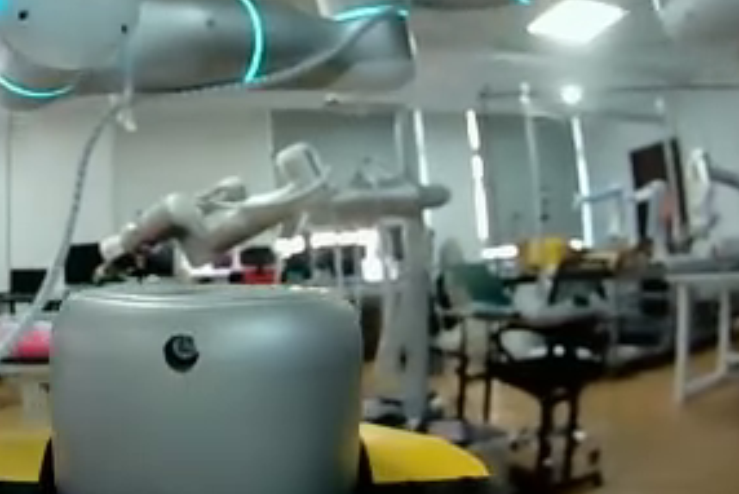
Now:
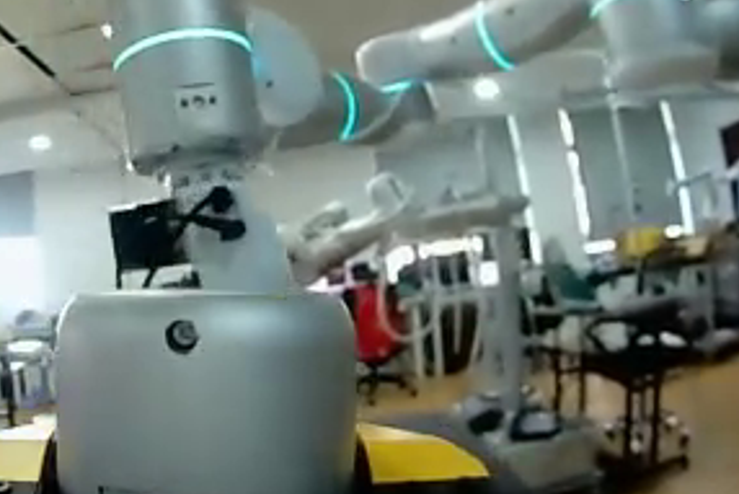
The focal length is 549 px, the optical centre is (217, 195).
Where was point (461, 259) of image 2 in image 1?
[347, 253]
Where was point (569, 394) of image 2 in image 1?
[473, 401]
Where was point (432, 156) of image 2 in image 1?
[336, 136]
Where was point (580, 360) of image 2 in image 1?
[485, 367]
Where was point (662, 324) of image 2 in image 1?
[576, 336]
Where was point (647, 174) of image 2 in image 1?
[557, 185]
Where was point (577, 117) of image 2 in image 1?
[487, 121]
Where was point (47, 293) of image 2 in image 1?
out of view
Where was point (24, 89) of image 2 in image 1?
out of view
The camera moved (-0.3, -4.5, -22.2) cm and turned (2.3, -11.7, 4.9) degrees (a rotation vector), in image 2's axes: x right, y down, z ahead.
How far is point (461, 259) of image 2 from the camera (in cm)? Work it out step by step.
In image 1: (347, 253)
Lens distortion: too large to triangulate
Estimated depth ~ 495.1 cm
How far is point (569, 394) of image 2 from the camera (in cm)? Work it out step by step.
In image 1: (473, 401)
Lens distortion: too large to triangulate
Estimated depth ~ 248.4 cm
